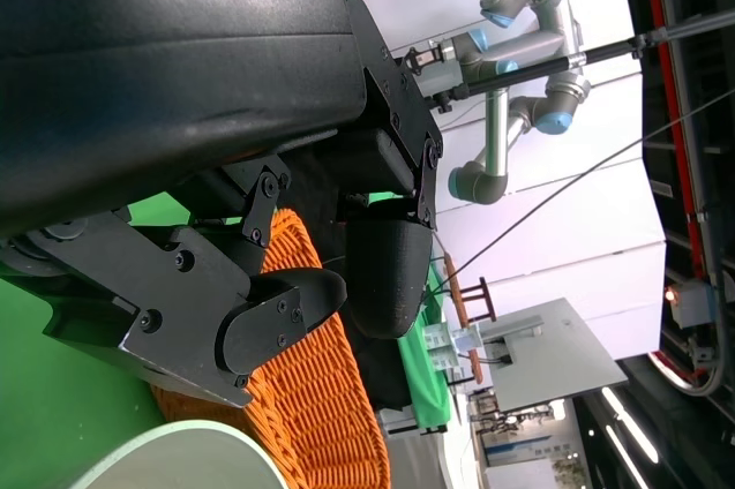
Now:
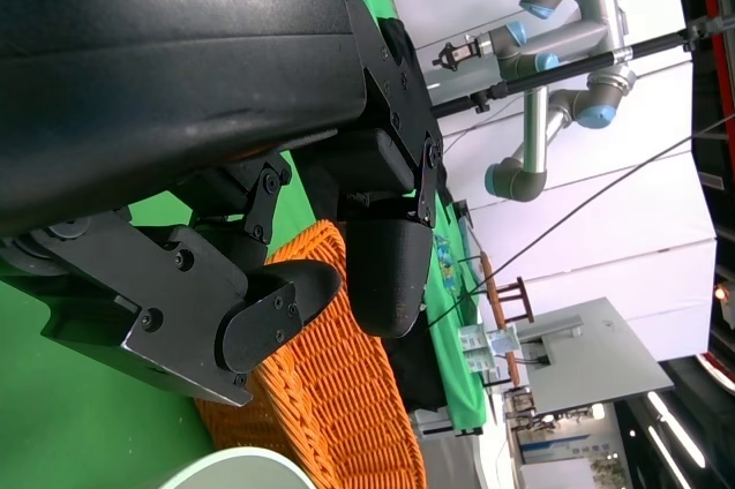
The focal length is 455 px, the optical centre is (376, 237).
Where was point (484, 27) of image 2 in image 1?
[447, 33]
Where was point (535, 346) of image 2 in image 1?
[498, 346]
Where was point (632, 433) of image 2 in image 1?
[591, 432]
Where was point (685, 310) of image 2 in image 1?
[639, 310]
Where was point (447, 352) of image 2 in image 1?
[411, 350]
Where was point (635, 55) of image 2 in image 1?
[588, 61]
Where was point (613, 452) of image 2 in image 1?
[573, 452]
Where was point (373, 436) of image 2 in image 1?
[336, 428]
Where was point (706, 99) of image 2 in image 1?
[655, 111]
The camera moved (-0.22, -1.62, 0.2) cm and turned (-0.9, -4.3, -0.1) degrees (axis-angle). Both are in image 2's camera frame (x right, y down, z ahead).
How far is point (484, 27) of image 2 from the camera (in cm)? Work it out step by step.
Same point in image 1: (447, 33)
Lens distortion: small
With the camera's turn undone = (447, 33) rotated by (0.9, 4.3, 0.1) degrees = (483, 21)
Disparity in y = 21 − 27 = -6 px, too small to triangulate
Estimated depth ≈ 172.3 cm
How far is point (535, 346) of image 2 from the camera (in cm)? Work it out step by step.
Same point in image 1: (498, 346)
Lens distortion: small
With the camera's turn undone = (498, 346) rotated by (0.9, 4.3, 0.1) degrees = (535, 341)
Disparity in y = 341 − 346 = -5 px, too small to triangulate
Estimated depth ≈ 149.3 cm
